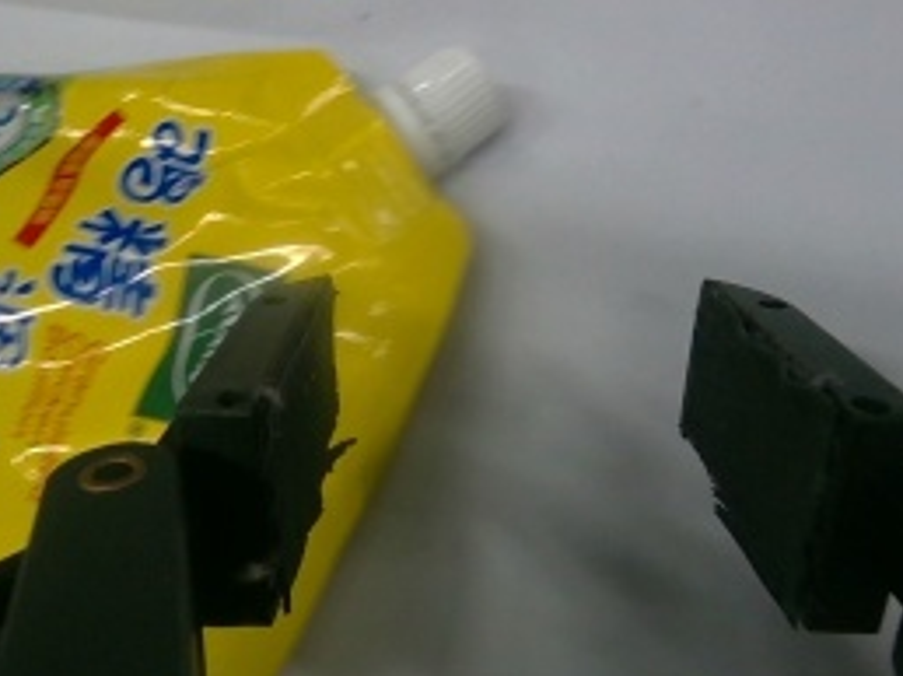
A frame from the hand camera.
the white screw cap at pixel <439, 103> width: 0.023 m.
